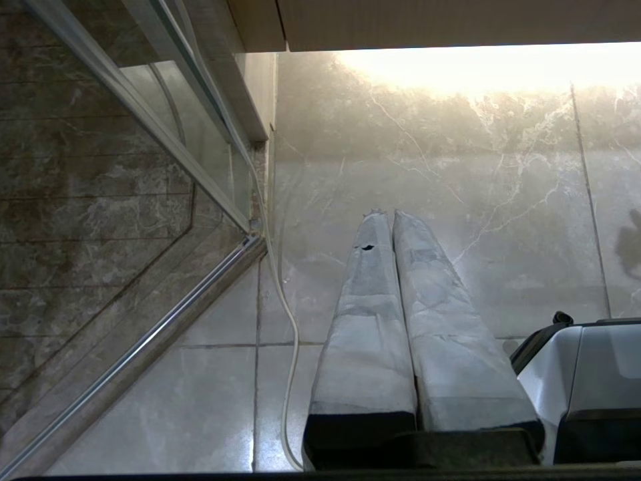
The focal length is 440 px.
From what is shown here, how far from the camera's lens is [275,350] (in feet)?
2.396

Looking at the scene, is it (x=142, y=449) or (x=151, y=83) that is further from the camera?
(x=142, y=449)

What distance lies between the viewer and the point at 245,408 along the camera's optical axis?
706mm

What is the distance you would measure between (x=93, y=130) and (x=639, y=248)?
1023 millimetres

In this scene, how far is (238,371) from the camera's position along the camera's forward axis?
725 mm

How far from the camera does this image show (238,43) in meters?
0.596

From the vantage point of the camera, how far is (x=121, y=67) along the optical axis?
0.346m

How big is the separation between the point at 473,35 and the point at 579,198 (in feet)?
1.224

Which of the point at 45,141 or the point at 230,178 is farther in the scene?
the point at 45,141

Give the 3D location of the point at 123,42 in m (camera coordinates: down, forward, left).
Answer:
(-0.154, 0.354, 0.152)

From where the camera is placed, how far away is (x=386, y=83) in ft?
2.789

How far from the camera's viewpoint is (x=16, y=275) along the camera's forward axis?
0.798 metres

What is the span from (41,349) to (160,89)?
1.893 ft

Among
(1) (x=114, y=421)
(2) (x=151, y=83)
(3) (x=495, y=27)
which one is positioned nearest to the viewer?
(2) (x=151, y=83)

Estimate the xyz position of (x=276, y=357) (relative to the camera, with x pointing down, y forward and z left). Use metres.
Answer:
(0.194, 0.726, 0.071)

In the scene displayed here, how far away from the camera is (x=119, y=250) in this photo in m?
0.782

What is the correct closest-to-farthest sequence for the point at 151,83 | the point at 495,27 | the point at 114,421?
the point at 151,83
the point at 495,27
the point at 114,421

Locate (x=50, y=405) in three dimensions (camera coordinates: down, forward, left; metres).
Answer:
(0.269, 0.739, 0.437)

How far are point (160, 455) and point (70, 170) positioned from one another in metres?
0.533

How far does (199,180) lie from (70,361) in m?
0.451

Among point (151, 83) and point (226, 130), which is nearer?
point (151, 83)

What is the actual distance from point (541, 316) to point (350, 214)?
371 millimetres

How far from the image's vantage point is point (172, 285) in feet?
2.459
